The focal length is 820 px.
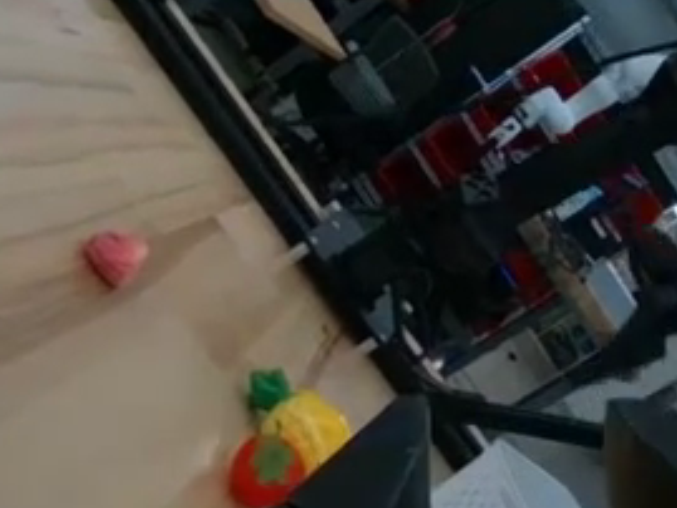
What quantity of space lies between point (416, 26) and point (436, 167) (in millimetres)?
1031

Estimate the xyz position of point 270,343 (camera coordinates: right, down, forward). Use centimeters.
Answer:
(-4.6, 6.4, 58.7)

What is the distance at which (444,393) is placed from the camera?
77.3cm

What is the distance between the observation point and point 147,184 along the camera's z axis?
0.579 meters

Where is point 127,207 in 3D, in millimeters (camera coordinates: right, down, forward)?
(-129, -28, 530)

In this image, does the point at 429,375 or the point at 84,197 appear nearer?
the point at 84,197

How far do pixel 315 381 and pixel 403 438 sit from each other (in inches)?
20.90

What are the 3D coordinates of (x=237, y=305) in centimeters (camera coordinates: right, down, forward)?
(-6.8, 3.6, 57.7)

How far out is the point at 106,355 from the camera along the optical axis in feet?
1.358

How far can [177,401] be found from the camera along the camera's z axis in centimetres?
44.2

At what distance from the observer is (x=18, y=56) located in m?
0.534

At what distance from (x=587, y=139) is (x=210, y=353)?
14.64 inches

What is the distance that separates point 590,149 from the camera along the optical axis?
2.211 feet

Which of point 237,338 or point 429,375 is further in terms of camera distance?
point 429,375

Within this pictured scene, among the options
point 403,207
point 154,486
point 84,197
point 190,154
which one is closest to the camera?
point 154,486

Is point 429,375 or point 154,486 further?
point 429,375

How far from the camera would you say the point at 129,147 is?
1.949 feet

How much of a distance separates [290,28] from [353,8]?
2.474 metres

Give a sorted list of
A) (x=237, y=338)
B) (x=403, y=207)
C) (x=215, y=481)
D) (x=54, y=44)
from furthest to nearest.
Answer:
1. (x=403, y=207)
2. (x=54, y=44)
3. (x=237, y=338)
4. (x=215, y=481)

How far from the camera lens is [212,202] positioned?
667 mm

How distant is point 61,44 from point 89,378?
0.301m

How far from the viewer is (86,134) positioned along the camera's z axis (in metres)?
0.547

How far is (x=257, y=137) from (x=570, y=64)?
3.884m
